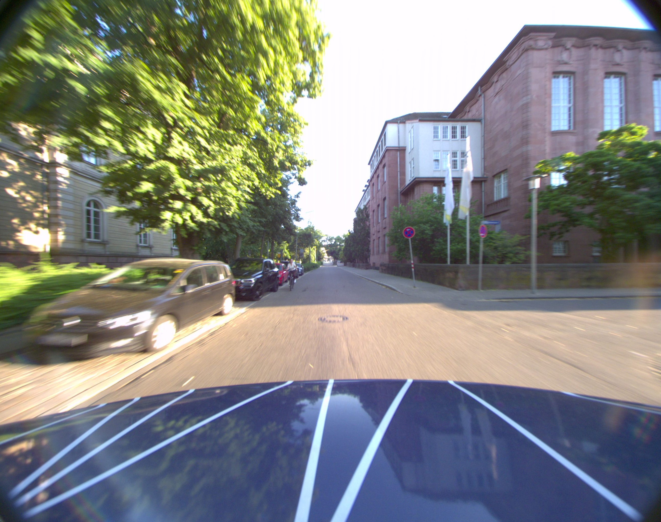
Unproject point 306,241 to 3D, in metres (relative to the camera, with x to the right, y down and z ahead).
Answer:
(-5.40, -4.77, 49.36)

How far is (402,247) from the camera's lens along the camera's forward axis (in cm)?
1980

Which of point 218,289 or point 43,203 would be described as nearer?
point 218,289

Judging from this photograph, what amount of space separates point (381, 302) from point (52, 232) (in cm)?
2280

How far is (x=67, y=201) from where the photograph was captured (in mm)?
16672

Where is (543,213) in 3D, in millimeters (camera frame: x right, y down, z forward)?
(16384, -3843, 17939)

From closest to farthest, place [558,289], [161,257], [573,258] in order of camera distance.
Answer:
[558,289] < [573,258] < [161,257]

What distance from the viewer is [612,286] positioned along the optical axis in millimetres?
11097

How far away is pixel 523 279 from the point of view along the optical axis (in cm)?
1094

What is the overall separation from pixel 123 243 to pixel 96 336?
24.1 metres

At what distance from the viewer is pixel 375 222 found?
1467 inches

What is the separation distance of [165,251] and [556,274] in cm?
3409

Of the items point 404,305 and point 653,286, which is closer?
point 404,305

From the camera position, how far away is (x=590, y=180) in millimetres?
13999

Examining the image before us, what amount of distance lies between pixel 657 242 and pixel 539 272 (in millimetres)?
17590

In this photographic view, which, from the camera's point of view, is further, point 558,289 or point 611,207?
point 611,207

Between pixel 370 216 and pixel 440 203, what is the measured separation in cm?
2326

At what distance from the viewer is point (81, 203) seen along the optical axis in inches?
697

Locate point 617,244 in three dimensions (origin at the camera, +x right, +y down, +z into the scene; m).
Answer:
(18.03, -1.18, 14.66)

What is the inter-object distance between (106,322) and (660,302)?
55.4 ft

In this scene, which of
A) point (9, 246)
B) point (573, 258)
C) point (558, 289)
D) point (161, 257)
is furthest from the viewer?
point (161, 257)

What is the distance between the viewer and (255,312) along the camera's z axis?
795 cm

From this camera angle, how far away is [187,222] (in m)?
9.85
